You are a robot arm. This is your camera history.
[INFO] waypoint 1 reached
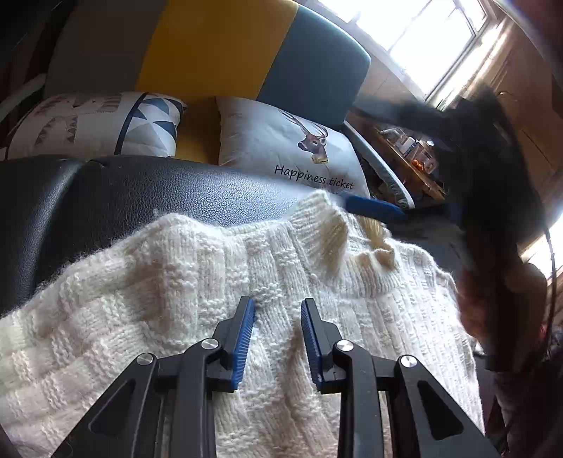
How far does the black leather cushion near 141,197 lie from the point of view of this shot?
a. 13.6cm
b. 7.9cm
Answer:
a. 13.6cm
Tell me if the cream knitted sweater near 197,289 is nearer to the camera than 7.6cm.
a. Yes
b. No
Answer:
b. No
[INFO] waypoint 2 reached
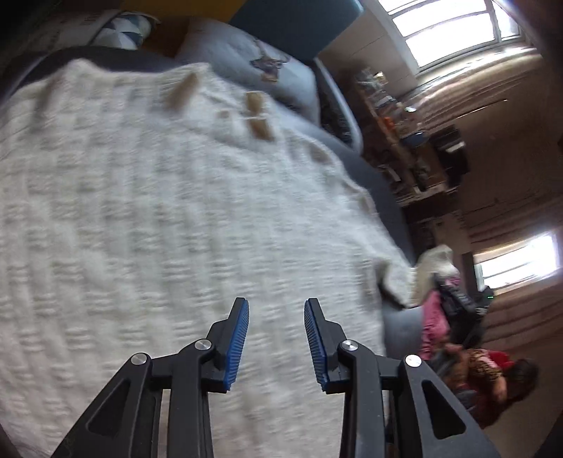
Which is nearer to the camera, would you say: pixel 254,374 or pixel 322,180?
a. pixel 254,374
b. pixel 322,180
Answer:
a. pixel 254,374
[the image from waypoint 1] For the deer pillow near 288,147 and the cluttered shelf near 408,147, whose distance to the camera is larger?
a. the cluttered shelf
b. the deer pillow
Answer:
a. the cluttered shelf
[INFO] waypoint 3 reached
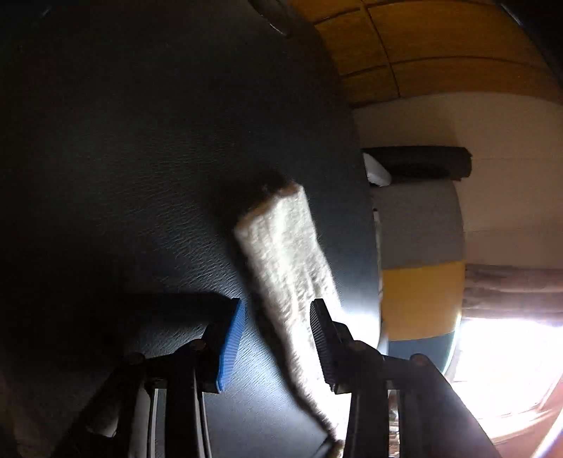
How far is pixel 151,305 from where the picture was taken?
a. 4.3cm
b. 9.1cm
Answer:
b. 9.1cm
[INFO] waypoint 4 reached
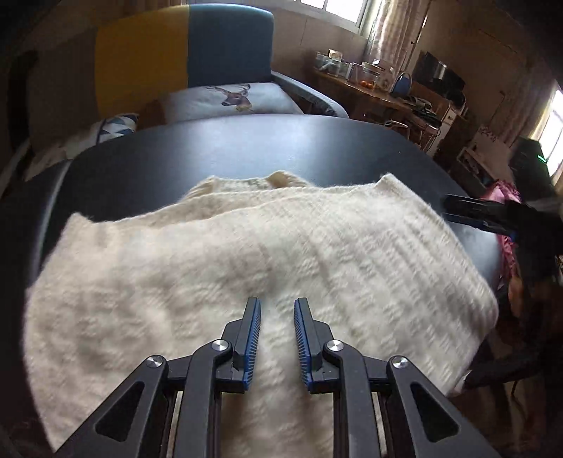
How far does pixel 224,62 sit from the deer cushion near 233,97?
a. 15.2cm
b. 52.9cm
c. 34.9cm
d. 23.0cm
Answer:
d. 23.0cm
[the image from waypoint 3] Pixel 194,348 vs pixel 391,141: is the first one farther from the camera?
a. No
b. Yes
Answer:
a. No
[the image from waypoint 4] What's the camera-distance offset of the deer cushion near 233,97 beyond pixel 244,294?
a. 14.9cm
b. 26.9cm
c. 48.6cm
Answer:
c. 48.6cm
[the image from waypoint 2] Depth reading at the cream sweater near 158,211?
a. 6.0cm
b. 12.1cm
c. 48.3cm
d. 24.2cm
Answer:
b. 12.1cm
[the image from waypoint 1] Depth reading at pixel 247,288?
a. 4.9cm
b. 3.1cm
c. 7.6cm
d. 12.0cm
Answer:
d. 12.0cm
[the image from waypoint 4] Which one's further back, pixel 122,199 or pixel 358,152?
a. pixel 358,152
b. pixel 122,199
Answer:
a. pixel 358,152
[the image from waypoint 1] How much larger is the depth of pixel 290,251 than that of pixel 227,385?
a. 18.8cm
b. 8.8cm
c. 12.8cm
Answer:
b. 8.8cm
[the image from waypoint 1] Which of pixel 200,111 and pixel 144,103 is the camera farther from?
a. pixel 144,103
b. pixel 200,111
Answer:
b. pixel 200,111
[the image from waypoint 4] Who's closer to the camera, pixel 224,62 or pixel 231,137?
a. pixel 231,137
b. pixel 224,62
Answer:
a. pixel 231,137
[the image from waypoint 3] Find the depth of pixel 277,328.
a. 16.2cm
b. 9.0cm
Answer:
a. 16.2cm
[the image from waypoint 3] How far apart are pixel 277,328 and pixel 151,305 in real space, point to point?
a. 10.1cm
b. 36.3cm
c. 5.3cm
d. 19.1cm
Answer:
a. 10.1cm
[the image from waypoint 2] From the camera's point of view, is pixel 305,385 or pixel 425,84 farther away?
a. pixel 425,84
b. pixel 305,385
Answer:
a. pixel 425,84
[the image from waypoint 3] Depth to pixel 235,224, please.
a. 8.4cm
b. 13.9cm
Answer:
b. 13.9cm
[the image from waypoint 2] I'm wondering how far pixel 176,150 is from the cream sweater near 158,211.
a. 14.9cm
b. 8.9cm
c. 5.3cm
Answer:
c. 5.3cm
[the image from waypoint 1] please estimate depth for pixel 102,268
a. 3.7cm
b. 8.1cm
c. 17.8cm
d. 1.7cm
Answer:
b. 8.1cm
